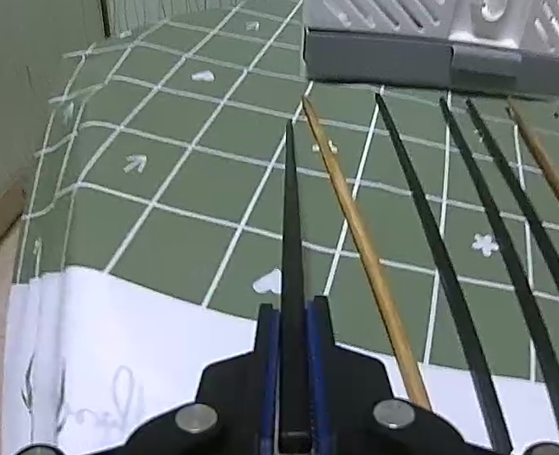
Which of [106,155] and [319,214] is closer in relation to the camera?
[319,214]

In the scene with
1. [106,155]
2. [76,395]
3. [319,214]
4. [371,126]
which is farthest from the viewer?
[371,126]

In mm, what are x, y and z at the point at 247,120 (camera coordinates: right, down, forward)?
(-20, -66, 308)

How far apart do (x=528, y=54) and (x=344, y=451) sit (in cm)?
33.5

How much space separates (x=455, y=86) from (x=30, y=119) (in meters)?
0.744

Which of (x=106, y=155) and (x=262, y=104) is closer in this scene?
(x=106, y=155)

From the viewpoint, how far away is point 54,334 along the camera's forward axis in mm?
211

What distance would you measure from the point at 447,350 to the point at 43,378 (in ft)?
0.580

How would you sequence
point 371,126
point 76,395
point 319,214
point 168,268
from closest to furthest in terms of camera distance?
1. point 76,395
2. point 168,268
3. point 319,214
4. point 371,126

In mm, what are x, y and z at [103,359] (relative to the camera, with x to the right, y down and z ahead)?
(-72, 54, 193)

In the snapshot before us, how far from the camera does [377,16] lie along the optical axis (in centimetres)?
31.0

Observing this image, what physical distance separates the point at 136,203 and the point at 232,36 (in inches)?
7.86

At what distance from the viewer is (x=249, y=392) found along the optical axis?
0.089 meters

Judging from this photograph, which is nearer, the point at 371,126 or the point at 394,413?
the point at 394,413

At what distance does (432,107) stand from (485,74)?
0.052m

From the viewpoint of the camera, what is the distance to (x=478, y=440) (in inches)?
6.78

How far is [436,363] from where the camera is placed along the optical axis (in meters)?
0.196

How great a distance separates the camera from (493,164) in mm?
287

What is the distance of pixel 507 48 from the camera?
319mm

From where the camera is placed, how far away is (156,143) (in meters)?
0.287

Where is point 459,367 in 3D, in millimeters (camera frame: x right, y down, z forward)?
(74, 59, 195)

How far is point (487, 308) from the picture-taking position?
0.709 ft

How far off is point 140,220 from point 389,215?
126 mm
